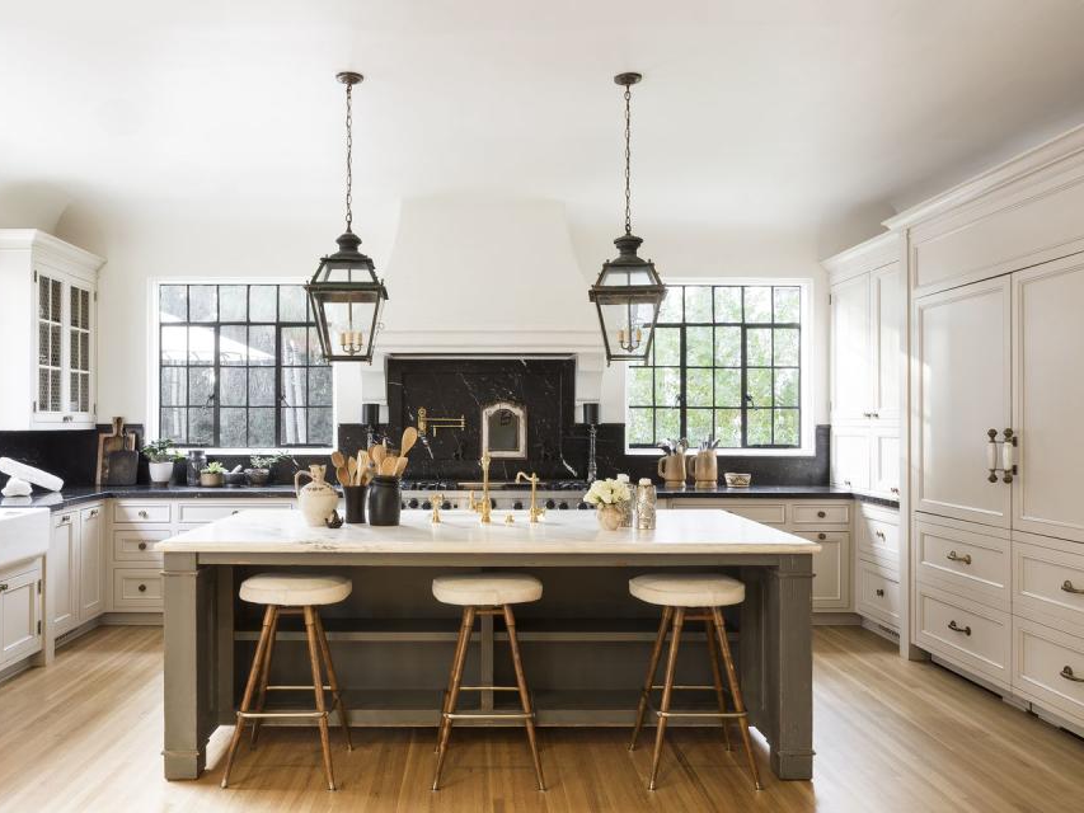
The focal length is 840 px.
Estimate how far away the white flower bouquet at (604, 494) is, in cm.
347.9
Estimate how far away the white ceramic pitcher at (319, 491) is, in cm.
346.7
